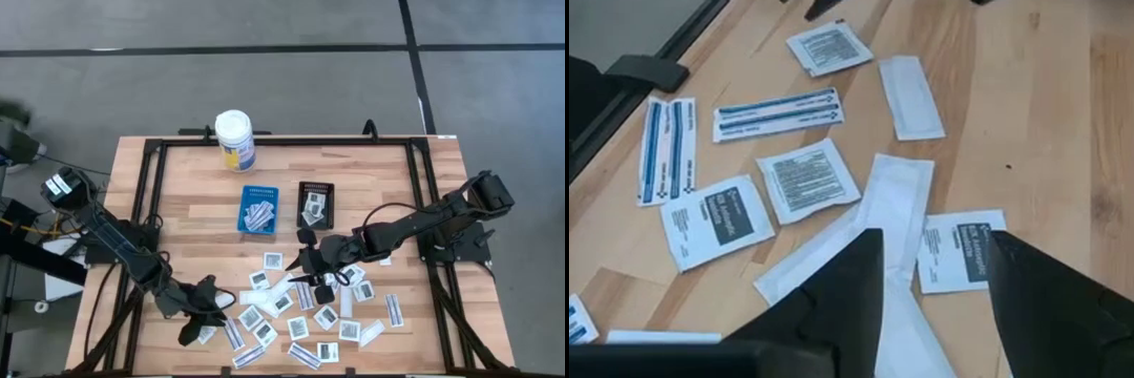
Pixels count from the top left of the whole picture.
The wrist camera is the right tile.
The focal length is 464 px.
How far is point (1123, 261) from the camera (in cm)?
26.2
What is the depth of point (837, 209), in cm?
27.9
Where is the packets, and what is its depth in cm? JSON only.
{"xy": [810, 178], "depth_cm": 29.3}
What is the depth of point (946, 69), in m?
0.36
